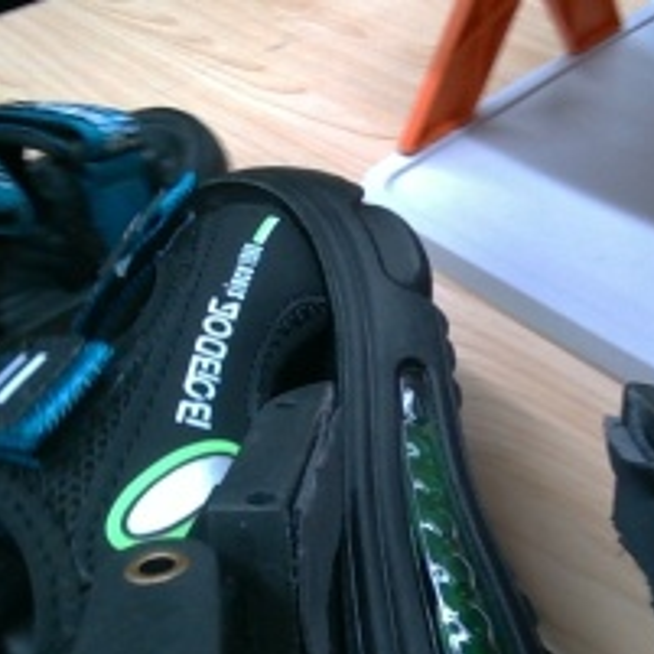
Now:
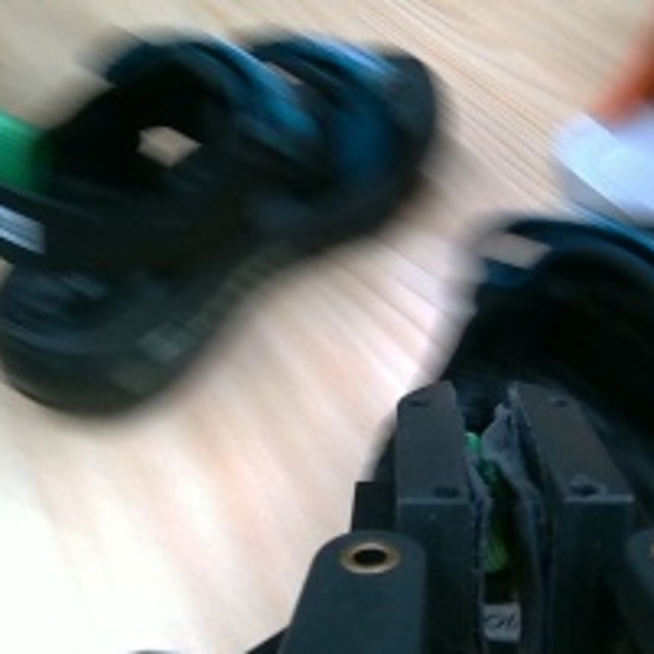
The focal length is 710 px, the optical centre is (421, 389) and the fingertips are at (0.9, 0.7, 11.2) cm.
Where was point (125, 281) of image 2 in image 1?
out of view
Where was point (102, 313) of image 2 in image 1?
out of view
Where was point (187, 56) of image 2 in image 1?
out of view
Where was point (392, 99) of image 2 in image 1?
[134, 152]
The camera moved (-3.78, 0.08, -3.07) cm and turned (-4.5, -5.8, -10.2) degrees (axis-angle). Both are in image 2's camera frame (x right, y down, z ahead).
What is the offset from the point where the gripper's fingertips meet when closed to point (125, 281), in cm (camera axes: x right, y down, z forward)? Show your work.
Same point in image 1: out of view, so can't triangulate
Estimated depth ~ 22.0 cm
Right of the camera = (x - centre x) * depth / focal length = (125 - 421) * 22.0 / 710 = -9.2 cm
Down from the camera = (y - centre y) * depth / focal length = (281 - 389) * 22.0 / 710 = -3.3 cm
From the fingertips = (right, down, depth) - fingertips = (-9.2, -3.3, 22.0) - (0.9, 0.7, 11.2) = (-10.1, -4.0, 10.8) cm
Would the fingertips close on that exact spot? no
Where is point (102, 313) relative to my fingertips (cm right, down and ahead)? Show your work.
Same point in image 1: out of view, so can't triangulate
Estimated depth ~ 21.6 cm
Right of the camera = (x - centre x) * depth / focal length = (102 - 421) * 21.6 / 710 = -9.7 cm
Down from the camera = (y - centre y) * depth / focal length = (313 - 389) * 21.6 / 710 = -2.3 cm
From the fingertips = (right, down, depth) - fingertips = (-9.7, -2.3, 21.6) - (0.9, 0.7, 11.2) = (-10.6, -3.0, 10.4) cm
Would the fingertips close on that exact spot? no
